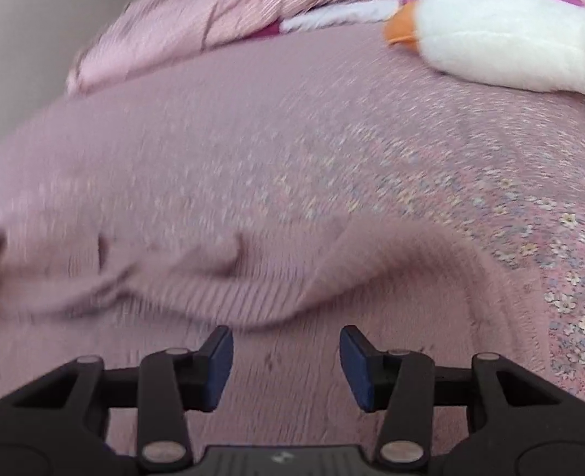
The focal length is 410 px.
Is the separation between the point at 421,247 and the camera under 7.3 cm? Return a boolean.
False
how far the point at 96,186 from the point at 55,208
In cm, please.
5.5 cm
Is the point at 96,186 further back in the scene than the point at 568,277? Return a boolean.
True
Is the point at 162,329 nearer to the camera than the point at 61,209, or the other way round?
The point at 162,329
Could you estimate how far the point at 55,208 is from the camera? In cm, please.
40.6 cm
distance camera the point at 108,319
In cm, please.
24.4 cm
